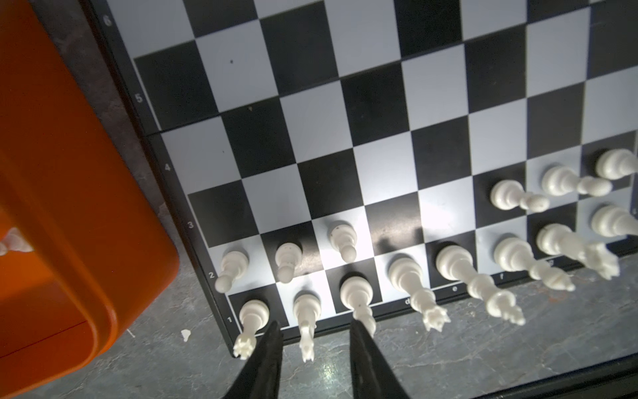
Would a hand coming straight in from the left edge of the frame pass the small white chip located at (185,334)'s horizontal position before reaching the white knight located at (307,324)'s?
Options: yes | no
yes
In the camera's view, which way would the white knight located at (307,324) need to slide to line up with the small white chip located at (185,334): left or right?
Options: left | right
left
